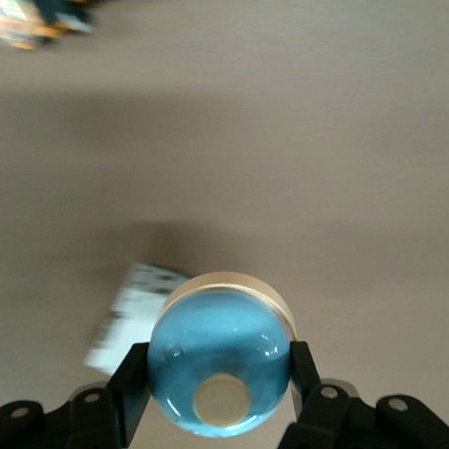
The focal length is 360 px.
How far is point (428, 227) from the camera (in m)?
0.272
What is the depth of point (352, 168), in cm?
25.0
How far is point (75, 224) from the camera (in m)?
0.249
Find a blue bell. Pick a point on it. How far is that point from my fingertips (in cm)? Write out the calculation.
Where the fingertips would meet: at (219, 357), depth ≈ 16.4 cm
Blue bell: at (214, 341), depth ≈ 12.5 cm
Ahead = object depth − fingertip depth = 12.5 − 16.4 = -3.9 cm
Right of the fingertips ≈ 0.1 cm
Down from the fingertips ≈ -2.0 cm
Total distance = √(ahead² + right² + down²) = √((-3.9)² + 0.1² + (-2.0)²) = 4.4 cm
